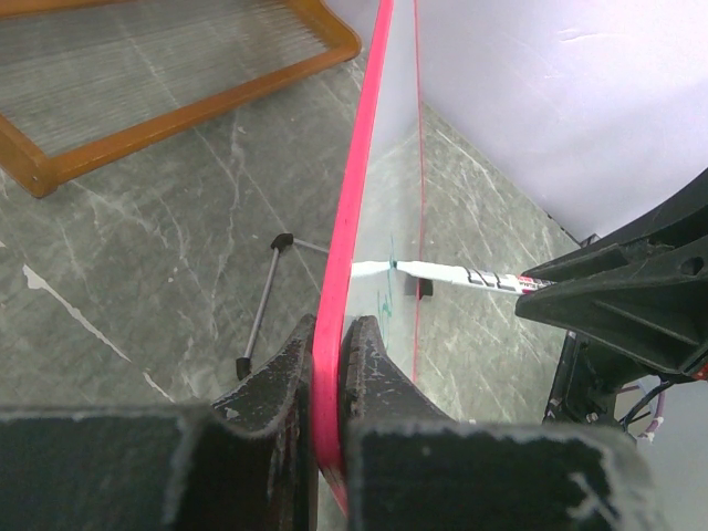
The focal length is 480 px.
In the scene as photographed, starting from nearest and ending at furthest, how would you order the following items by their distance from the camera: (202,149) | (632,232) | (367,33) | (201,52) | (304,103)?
1. (632,232)
2. (202,149)
3. (201,52)
4. (304,103)
5. (367,33)

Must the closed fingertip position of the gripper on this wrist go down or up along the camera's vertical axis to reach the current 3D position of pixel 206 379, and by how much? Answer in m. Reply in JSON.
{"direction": "down", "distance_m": 0.066}

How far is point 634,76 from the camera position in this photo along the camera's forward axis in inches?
25.64

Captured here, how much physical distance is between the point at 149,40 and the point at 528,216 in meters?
0.552

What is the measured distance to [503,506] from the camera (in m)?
0.031

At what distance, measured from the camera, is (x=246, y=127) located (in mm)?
515

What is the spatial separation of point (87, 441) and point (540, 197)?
856 mm

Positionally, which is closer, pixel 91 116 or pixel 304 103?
pixel 91 116

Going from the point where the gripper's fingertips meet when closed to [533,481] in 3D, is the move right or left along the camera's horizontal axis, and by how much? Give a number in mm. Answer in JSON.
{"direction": "right", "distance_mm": 16}

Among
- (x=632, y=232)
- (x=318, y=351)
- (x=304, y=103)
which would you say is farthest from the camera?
(x=304, y=103)

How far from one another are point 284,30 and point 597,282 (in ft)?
1.944

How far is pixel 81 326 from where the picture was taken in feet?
1.077

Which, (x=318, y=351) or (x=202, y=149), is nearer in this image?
(x=318, y=351)

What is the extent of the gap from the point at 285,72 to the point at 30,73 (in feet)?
0.858

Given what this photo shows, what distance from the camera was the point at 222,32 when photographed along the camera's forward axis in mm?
585

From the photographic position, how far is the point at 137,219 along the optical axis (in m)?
0.393

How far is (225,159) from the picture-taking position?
1.557 feet

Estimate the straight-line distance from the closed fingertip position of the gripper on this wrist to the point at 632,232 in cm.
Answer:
15.3

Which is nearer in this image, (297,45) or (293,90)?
(293,90)

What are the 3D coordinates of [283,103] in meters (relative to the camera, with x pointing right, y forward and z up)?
(-0.083, 0.569, 0.193)

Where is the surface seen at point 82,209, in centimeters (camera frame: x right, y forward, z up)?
(-21.2, 37.3, 4.4)

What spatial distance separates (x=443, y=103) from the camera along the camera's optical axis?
80.4 centimetres

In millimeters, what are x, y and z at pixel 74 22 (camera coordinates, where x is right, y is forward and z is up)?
(-277, 473, 241)

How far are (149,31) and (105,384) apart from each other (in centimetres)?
39.7

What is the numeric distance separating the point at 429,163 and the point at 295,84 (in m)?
0.206

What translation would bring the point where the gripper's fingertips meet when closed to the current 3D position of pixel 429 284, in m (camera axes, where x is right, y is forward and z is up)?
(0.088, 0.373, -0.003)

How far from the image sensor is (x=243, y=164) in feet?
1.587
